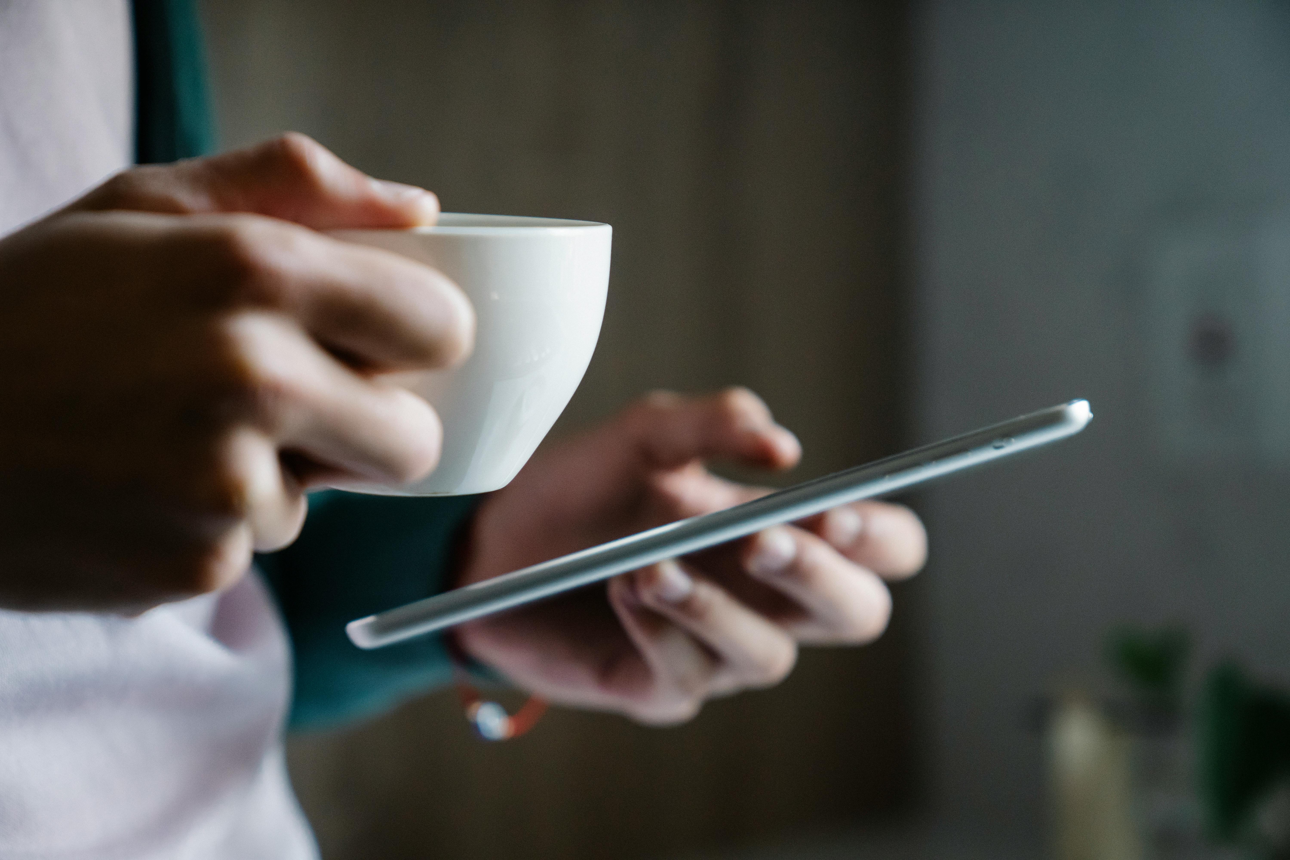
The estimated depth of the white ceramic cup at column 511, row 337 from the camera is 12 inches.
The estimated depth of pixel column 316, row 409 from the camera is 11 inches.
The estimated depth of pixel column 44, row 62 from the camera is 16 inches.
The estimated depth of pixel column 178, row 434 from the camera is 10 inches.
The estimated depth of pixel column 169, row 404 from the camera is 10 inches.
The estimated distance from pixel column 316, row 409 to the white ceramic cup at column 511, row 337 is 2 inches.
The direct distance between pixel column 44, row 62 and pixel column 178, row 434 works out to 8 inches.
